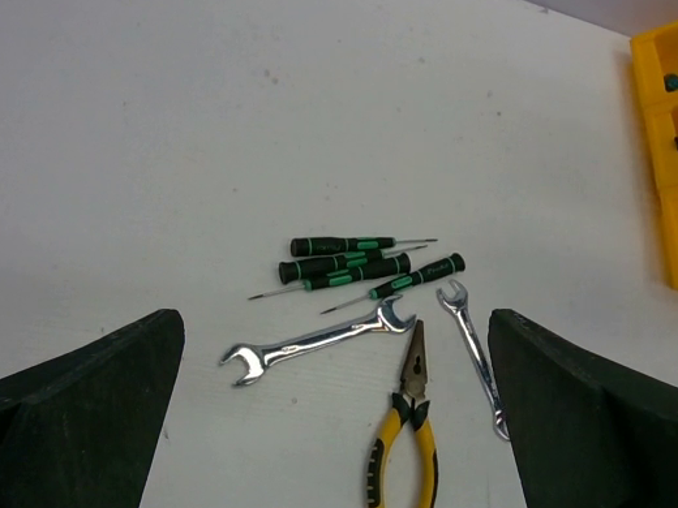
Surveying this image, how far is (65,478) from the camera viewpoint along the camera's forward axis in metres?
0.092

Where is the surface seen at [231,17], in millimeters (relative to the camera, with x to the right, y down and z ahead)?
(-109, -241, 523)

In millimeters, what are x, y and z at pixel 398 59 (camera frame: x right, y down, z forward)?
(67, -217, 568)

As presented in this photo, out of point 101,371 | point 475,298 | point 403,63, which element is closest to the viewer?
point 101,371

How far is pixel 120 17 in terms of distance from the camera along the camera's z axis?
0.486m

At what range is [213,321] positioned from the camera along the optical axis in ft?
1.321

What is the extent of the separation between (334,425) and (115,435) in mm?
307

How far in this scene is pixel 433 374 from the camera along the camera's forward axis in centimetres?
43.8

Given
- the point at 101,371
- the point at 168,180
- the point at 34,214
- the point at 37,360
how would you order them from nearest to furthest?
the point at 101,371 < the point at 37,360 < the point at 34,214 < the point at 168,180

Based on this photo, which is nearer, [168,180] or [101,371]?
[101,371]

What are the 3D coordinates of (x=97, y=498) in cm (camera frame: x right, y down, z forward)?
(-4.9, 4.9, 10.2)

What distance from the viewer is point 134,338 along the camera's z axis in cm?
12.0

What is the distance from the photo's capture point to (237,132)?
0.474 meters

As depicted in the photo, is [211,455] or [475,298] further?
[475,298]

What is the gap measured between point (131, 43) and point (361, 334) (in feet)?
1.120

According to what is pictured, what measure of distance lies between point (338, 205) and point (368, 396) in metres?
0.175

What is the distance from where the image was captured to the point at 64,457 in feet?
0.300

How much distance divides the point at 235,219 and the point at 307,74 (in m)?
0.183

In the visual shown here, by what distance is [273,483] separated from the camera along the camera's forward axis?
14.56 inches

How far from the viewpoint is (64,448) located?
91 millimetres

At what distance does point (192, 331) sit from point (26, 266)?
0.129 m

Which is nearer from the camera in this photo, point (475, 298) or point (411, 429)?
point (411, 429)

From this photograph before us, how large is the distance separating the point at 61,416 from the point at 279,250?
1.154 ft
